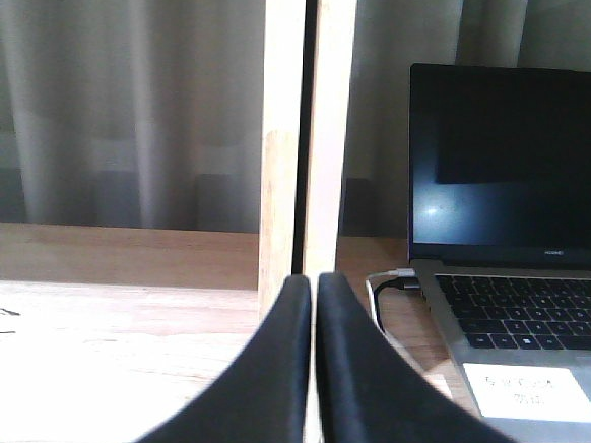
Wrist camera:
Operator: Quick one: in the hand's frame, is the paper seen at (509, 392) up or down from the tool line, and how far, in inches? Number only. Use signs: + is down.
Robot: +7.6
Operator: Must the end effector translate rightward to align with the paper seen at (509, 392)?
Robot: yes
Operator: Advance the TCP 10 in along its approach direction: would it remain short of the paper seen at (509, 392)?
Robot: no
